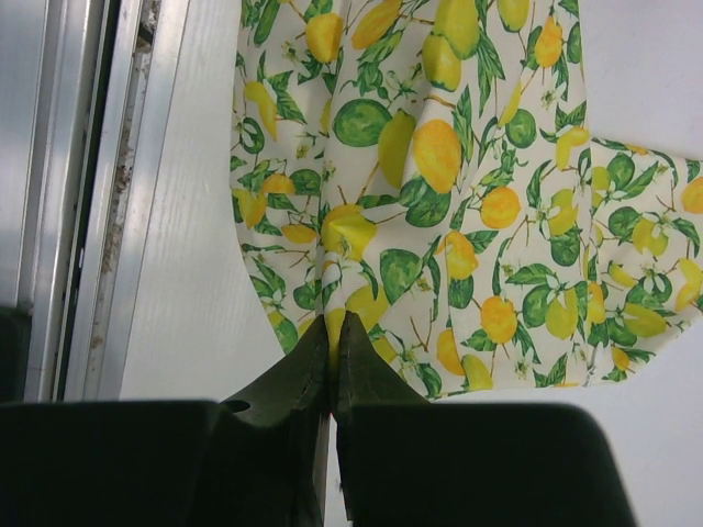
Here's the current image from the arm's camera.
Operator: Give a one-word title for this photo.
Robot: Gripping
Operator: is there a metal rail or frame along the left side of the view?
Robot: Yes, silvery metal rails
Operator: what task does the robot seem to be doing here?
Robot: It seems to be handling a piece of printed fabric on a white surface, maybe to fold or move it.
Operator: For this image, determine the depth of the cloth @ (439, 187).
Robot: 0.168 metres.
